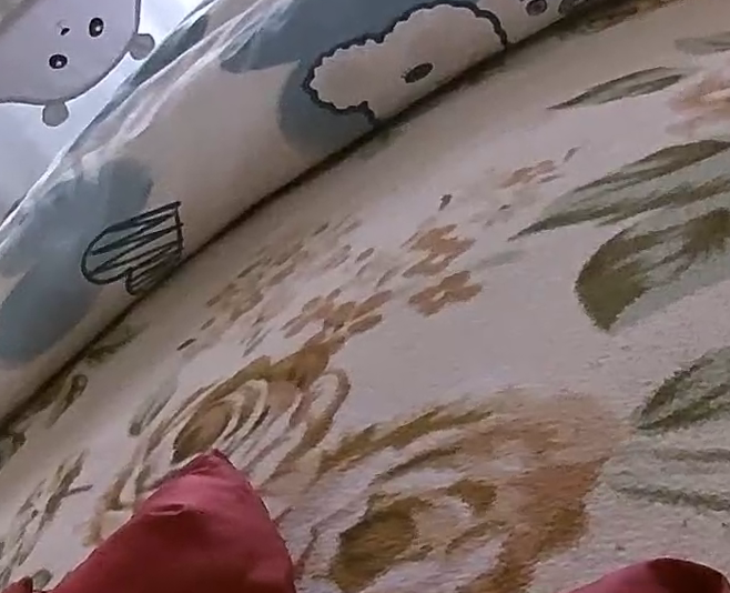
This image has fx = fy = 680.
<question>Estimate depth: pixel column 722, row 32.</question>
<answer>Depth: 35.4 centimeters.</answer>
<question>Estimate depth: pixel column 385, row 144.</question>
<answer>Depth: 49.1 centimeters.</answer>
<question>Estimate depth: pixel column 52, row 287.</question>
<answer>Depth: 55.1 centimeters.</answer>
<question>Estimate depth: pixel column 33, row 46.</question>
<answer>Depth: 108.9 centimeters.</answer>
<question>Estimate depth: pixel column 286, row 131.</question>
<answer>Depth: 51.6 centimeters.</answer>
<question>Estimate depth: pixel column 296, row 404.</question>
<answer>Depth: 29.4 centimeters.</answer>
